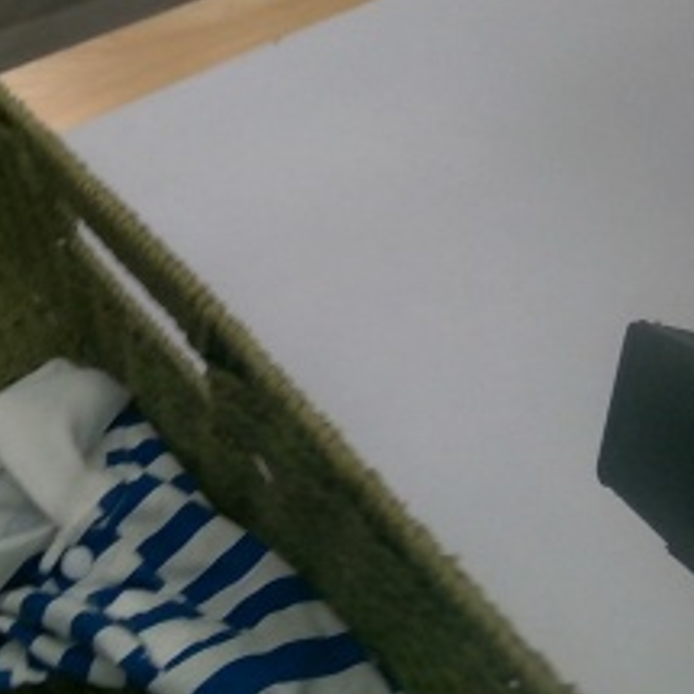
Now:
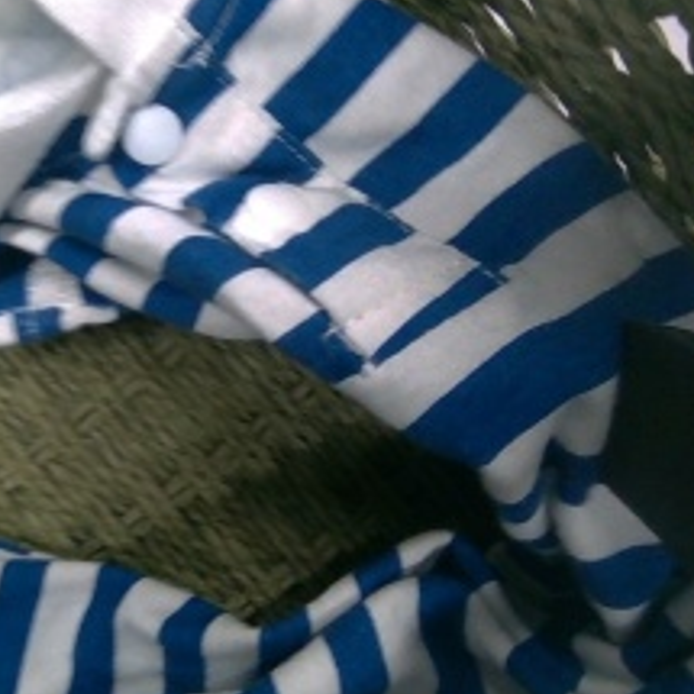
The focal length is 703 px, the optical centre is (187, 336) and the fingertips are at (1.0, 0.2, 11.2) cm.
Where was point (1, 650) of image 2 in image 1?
out of view
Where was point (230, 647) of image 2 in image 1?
out of view
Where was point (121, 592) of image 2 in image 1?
out of view
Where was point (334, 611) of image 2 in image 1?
out of view
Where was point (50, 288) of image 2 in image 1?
[9, 658]
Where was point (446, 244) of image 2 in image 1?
[218, 621]
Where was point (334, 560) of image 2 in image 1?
out of view
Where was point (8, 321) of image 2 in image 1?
out of view
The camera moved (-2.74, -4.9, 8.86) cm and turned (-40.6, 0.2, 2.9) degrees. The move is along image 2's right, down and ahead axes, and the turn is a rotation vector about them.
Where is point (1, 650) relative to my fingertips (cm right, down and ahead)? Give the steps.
In image 1: out of view, so can't triangulate
Depth: about 13.4 cm
Right of the camera = (x - centre x) * depth / focal length = (1 - 187) * 13.4 / 703 = -3.5 cm
Down from the camera = (y - centre y) * depth / focal length = (650 - 336) * 13.4 / 703 = 6.0 cm
Offset = (right, down, depth) - fingertips = (-3.5, 6.0, 13.4) - (1.0, 0.2, 11.2) = (-4.5, 5.8, 2.2) cm
Would closing now pinch that exact spot? no
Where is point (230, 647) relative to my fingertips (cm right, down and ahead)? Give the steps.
In image 1: out of view, so can't triangulate
Depth: about 12.4 cm
Right of the camera = (x - centre x) * depth / focal length = (230 - 187) * 12.4 / 703 = 0.8 cm
Down from the camera = (y - centre y) * depth / focal length = (647 - 336) * 12.4 / 703 = 5.5 cm
Offset = (right, down, depth) - fingertips = (0.8, 5.5, 12.4) - (1.0, 0.2, 11.2) = (-0.2, 5.3, 1.2) cm
Would closing now pinch that exact spot? no
